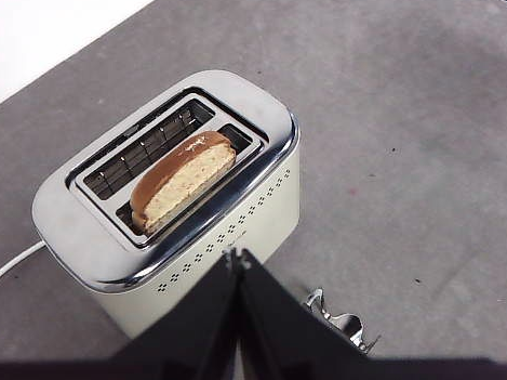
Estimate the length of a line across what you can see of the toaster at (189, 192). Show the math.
Actual size: about 24.5 cm
Edge pixels: (72, 273), (296, 120)
Size in pixels = sqrt((296 - 72)^2 + (273 - 120)^2) = 271 px
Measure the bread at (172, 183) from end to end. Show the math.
Actual size: about 10.3 cm
Edge pixels: (133, 219), (225, 137)
Size in pixels = sqrt((225 - 133)^2 + (219 - 137)^2) = 123 px
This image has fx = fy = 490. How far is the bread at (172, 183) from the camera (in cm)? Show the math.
Distance = focal length * actual size / size in pixels = 490 * 10.3 / 123 = 41.0 cm
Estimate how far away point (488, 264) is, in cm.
55.4
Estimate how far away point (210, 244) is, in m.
0.434
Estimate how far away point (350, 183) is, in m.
0.639
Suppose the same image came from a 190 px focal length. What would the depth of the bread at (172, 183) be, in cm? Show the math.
Distance = focal length * actual size / size in pixels = 190 * 10.3 / 123 = 15.9 cm
